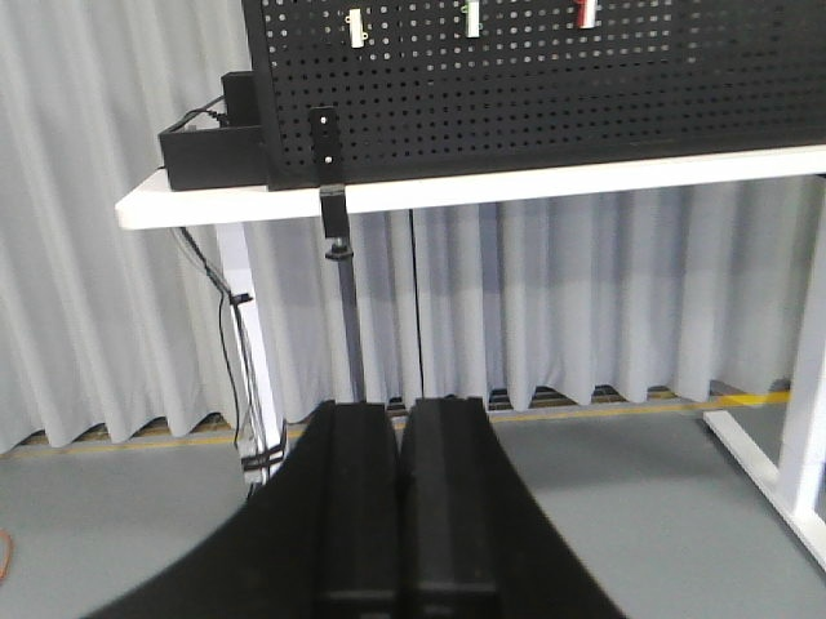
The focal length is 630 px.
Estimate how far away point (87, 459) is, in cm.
170.0
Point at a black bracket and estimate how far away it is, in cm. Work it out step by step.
Position in the image: (323, 116)
Edge pixels: (322, 108), (340, 260)
Size in pixels = √((340 − 322)² + (260 − 108)²) = 153 px
Actual size ≈ 18.2 cm
Distance = focal length × actual size ÷ size in pixels = 630 × 18.2 ÷ 153 = 74.9 cm
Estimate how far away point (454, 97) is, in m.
0.745
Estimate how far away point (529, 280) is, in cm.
159.9
